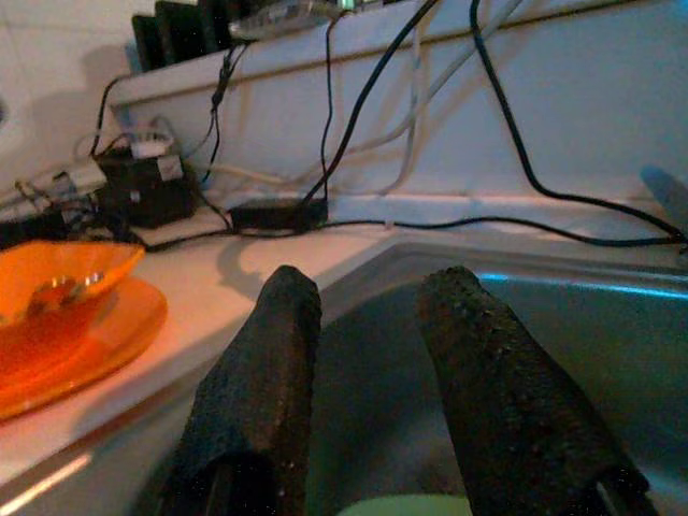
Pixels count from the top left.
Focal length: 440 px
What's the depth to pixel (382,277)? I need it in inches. 14.9
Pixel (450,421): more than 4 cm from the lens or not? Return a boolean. True
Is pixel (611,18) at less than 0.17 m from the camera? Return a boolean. False
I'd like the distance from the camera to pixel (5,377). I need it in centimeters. 26.1
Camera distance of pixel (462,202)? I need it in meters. 0.452
